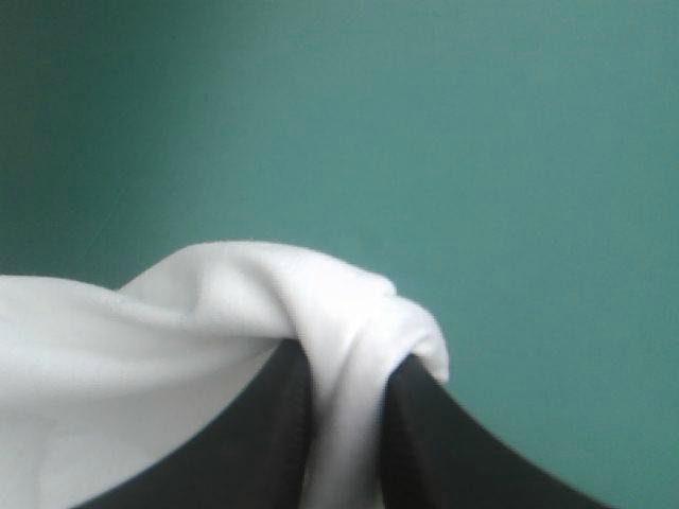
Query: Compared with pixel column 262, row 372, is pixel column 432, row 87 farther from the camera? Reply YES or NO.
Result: YES
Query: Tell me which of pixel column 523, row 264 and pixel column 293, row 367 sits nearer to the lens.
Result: I'd say pixel column 293, row 367.
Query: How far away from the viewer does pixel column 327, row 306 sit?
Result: About 11.2 centimeters from the camera.
